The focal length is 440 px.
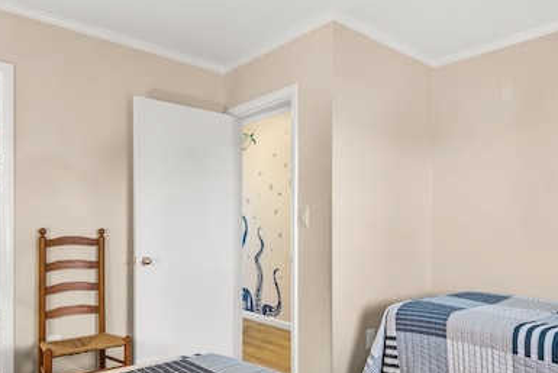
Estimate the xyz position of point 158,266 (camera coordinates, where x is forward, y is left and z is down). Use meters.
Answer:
(2.95, 0.80, 0.54)

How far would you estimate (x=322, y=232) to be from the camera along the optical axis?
8.85 feet

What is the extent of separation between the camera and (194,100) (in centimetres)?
342

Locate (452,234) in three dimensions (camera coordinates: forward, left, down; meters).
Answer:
(3.21, -1.30, 0.36)

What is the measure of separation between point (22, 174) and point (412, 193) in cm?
252

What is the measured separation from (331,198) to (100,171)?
1502 mm

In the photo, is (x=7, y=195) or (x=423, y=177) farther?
(x=423, y=177)

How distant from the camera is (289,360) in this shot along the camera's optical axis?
3608 mm

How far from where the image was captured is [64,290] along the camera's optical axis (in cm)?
268

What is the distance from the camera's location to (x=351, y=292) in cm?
269

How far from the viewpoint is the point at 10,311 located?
2510 millimetres

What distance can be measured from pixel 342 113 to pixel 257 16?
78 cm

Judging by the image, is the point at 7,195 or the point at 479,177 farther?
the point at 479,177

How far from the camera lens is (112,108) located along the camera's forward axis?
9.82ft

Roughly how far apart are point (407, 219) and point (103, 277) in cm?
210

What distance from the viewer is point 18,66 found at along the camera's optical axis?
2.64m

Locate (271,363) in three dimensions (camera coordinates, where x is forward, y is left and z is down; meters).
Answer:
(3.56, 0.06, 1.47)

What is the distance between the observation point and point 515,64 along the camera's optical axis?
2.95 m

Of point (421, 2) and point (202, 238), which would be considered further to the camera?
point (202, 238)

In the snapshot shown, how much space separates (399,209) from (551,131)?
107cm

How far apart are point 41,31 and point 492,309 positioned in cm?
305
